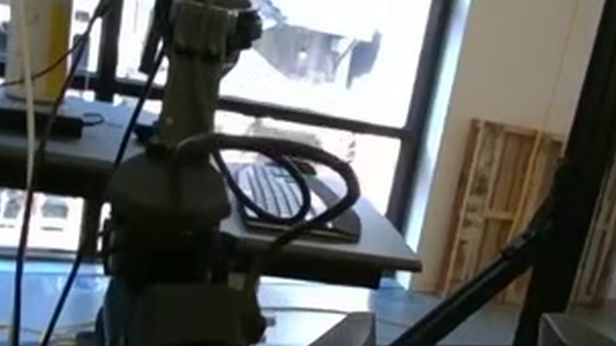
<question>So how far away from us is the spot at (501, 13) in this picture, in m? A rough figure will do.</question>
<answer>3.3 metres.</answer>
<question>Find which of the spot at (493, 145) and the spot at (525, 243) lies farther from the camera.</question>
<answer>The spot at (493, 145).</answer>
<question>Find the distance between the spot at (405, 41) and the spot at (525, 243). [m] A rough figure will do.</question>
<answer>3.0 metres.</answer>
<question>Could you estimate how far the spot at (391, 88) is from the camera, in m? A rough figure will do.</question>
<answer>3.6 metres.</answer>
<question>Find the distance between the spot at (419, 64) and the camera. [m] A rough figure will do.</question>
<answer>3.5 metres.</answer>
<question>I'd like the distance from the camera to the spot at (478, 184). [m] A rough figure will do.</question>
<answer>3.5 metres.</answer>
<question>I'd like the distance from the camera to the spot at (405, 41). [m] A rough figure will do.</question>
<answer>3.5 metres.</answer>
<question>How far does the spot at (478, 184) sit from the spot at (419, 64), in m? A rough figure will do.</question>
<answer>0.7 metres.</answer>
